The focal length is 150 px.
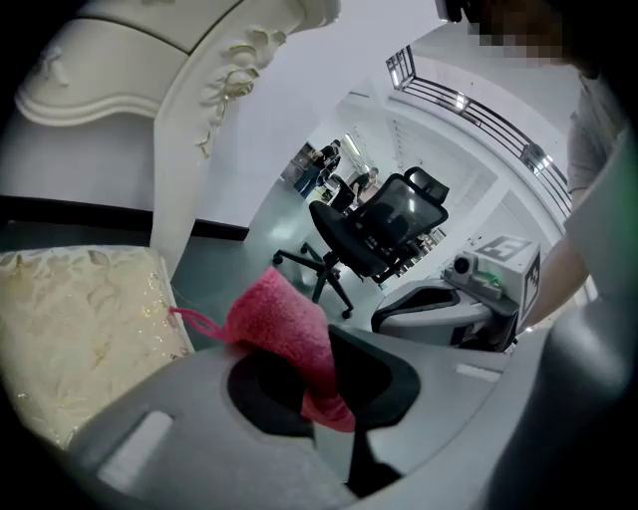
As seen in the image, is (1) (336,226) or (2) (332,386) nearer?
(2) (332,386)

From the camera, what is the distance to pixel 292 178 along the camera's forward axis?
3.713 meters

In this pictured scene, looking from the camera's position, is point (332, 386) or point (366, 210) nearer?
point (332, 386)

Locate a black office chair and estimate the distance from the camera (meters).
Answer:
[384,224], 1.007 meters

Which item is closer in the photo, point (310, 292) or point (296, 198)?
point (310, 292)

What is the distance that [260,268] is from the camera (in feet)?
2.723

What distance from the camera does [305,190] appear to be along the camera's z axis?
3394mm

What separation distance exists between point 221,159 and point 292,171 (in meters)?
3.588

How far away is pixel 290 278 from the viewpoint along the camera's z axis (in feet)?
3.104

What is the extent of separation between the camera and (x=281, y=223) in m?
1.472

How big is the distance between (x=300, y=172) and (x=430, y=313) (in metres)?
4.204

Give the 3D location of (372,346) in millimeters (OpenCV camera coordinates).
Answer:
(28, 48, 66)

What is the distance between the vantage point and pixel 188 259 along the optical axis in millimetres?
542

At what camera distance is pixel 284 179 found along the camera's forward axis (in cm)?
347.8

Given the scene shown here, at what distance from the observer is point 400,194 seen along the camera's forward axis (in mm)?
1007

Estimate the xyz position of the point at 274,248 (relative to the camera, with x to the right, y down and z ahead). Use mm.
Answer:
(-312, -13, 1070)

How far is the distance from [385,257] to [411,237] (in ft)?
0.733

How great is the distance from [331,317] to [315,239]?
100.5 cm

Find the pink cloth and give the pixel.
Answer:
(275, 313)
